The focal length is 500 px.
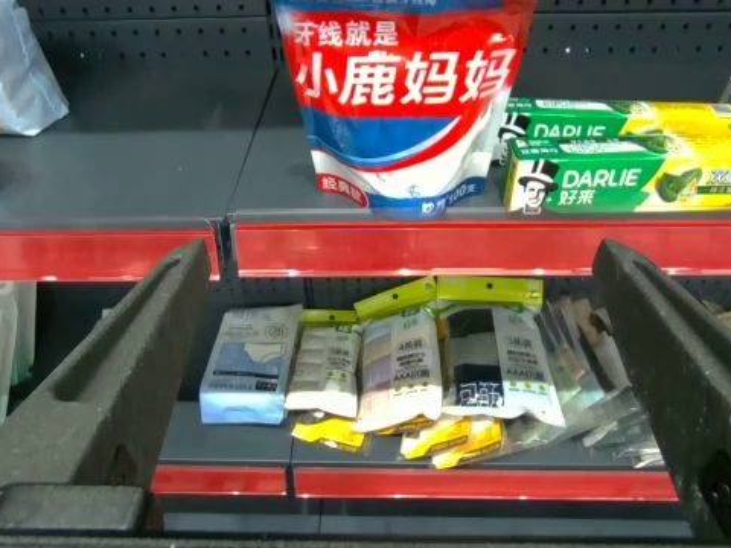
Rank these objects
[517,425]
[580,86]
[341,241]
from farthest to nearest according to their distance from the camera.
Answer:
[517,425], [580,86], [341,241]

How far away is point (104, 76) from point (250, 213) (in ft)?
1.102

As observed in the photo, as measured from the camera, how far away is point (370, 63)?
0.290 meters

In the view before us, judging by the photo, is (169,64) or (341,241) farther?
(169,64)

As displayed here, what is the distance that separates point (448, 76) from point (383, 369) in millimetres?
491

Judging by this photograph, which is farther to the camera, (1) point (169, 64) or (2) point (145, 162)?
(1) point (169, 64)

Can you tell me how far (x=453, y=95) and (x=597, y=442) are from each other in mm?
610

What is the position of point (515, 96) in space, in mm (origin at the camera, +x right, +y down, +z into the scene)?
(153, -183, 516)

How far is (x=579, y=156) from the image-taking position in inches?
13.22

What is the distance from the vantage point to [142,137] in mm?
460

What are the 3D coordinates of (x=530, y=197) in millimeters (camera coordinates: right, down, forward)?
(114, -53, 349)

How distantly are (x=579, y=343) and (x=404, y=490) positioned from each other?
14.44 inches

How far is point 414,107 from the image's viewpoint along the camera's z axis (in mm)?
303

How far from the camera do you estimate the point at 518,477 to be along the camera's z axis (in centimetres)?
67.3

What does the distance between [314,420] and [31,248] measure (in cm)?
44.1

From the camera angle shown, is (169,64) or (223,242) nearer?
(223,242)

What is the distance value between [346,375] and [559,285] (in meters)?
0.389

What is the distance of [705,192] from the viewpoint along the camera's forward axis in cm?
36.1

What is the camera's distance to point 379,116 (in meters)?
0.307

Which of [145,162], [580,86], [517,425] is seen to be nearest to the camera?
[145,162]

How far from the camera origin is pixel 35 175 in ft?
1.367

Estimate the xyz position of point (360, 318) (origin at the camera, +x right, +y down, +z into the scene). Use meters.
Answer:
(-0.010, 0.071, 0.790)

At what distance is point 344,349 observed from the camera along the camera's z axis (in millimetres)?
760
